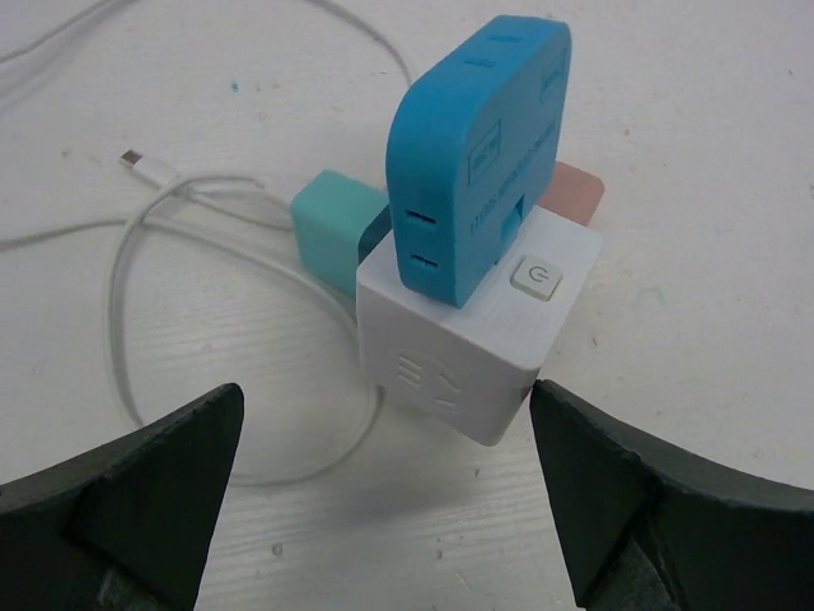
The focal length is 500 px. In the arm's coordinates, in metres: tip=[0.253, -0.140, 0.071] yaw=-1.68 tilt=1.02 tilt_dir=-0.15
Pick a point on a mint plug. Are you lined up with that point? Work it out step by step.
Mint plug: at (333, 229)
Spot straight below the gripper: (385, 392)
Offset right in the image ≈ -0.019 m
Offset up in the image ≈ 0.054 m
Image right, in the arm's axes = (cos(yaw), sin(yaw)) = (cos(-1.68), sin(-1.68)) = (-0.109, -0.994)
Image up, in the arm's axes = (-sin(yaw), cos(yaw)) = (0.994, -0.109)
Move = offset right · image right + offset up · image up = -0.019 · (-0.109, -0.994) + 0.054 · (0.994, -0.109) = (0.056, 0.013) m
Target = tip + move = (0.253, -0.140) + (0.056, 0.013) = (0.309, -0.127) m
Length of the move = √(0.056² + 0.013²) = 0.057 m
Lined up (within 0.02 m)? 0.057 ≥ 0.02, so no
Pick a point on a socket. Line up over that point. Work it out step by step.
Socket: at (463, 350)
Spot straight below the gripper: (385, 392)
Offset right in the image ≈ 0.019 m
Offset up in the image ≈ 0.010 m
Image right, in the arm's axes = (cos(yaw), sin(yaw)) = (cos(-1.68), sin(-1.68)) = (-0.109, -0.994)
Image up, in the arm's axes = (-sin(yaw), cos(yaw)) = (0.994, -0.109)
Move = offset right · image right + offset up · image up = 0.019 · (-0.109, -0.994) + 0.010 · (0.994, -0.109) = (0.008, -0.020) m
Target = tip + move = (0.253, -0.140) + (0.008, -0.020) = (0.261, -0.160) m
Length of the move = √(0.008² + (-0.020)²) = 0.022 m
Lined up before the move (within 0.02 m)? 0.022 ≥ 0.02, so no
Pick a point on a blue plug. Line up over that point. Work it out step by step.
Blue plug: at (480, 158)
Spot straight below the gripper: (385, 392)
Offset right in the image ≈ 0.016 m
Offset up in the image ≈ 0.047 m
Image right, in the arm's axes = (cos(yaw), sin(yaw)) = (cos(-1.68), sin(-1.68)) = (-0.109, -0.994)
Image up, in the arm's axes = (-sin(yaw), cos(yaw)) = (0.994, -0.109)
Move = offset right · image right + offset up · image up = 0.016 · (-0.109, -0.994) + 0.047 · (0.994, -0.109) = (0.045, -0.021) m
Target = tip + move = (0.253, -0.140) + (0.045, -0.021) = (0.298, -0.161) m
Length of the move = √(0.045² + (-0.021)²) = 0.050 m
Lined up before the move (within 0.02 m)? 0.050 ≥ 0.02, so no
